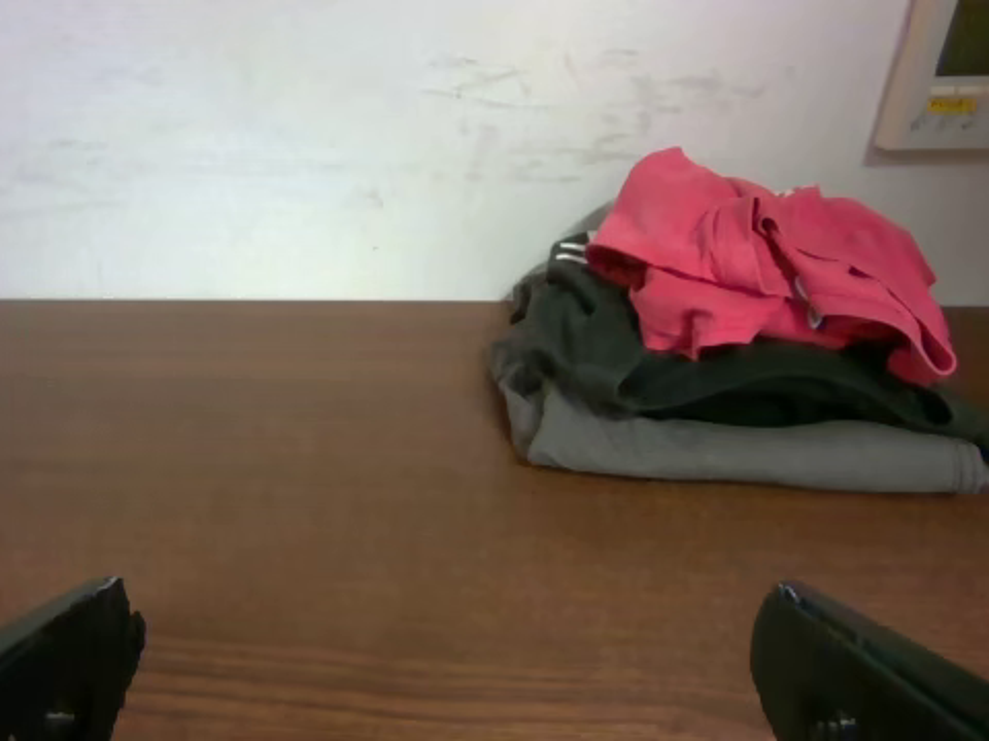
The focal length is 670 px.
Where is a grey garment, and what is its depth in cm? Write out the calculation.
Pixel: (854, 455)
Edge pixels: (505, 401), (941, 492)
Size in the image = sqrt((941 - 505)^2 + (492 - 401)^2) = 445 px
Real size: about 25.1 cm
Distance from the camera = focal length * real size / size in the image = 670 * 25.1 / 445 = 37.8 cm
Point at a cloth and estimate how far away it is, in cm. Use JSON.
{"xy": [744, 264], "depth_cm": 39.3}
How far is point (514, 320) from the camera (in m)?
0.59
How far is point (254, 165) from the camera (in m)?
0.58
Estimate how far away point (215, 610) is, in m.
0.32
